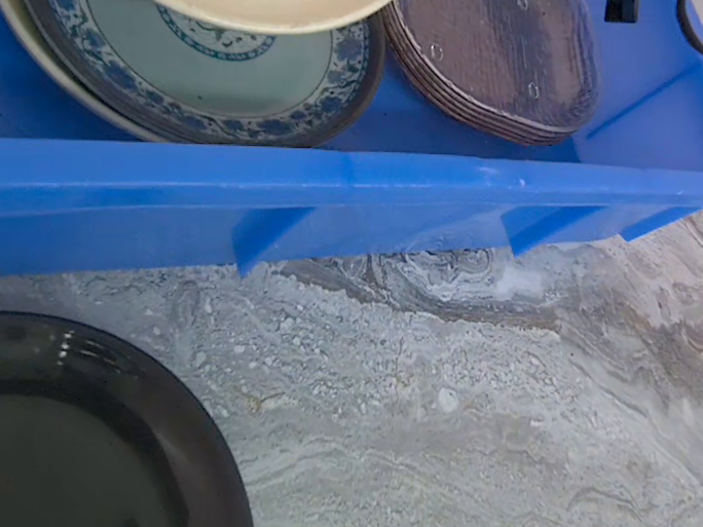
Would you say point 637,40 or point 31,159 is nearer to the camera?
point 31,159

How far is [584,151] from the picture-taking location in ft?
1.35

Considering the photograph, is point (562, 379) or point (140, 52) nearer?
point (140, 52)

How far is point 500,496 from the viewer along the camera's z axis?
31.1cm

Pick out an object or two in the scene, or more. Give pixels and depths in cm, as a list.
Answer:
- blue-patterned plate (192,66): 28.0 cm

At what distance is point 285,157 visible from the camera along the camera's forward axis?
191 millimetres

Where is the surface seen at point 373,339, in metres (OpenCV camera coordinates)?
(0.011, 0.029, 0.304)

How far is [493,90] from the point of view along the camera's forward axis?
36.4 cm

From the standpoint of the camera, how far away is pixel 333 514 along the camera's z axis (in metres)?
0.27

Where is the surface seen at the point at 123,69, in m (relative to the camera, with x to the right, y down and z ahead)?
(-0.084, -0.069, 0.263)

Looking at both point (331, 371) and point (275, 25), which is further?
point (331, 371)

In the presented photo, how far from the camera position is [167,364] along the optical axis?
0.26 metres

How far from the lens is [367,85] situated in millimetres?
300

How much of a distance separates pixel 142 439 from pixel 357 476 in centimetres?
8.6

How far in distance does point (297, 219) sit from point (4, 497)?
0.11m

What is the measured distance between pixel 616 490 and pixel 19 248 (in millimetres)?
288

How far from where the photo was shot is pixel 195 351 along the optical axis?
0.27 meters

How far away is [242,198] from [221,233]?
5.6 cm
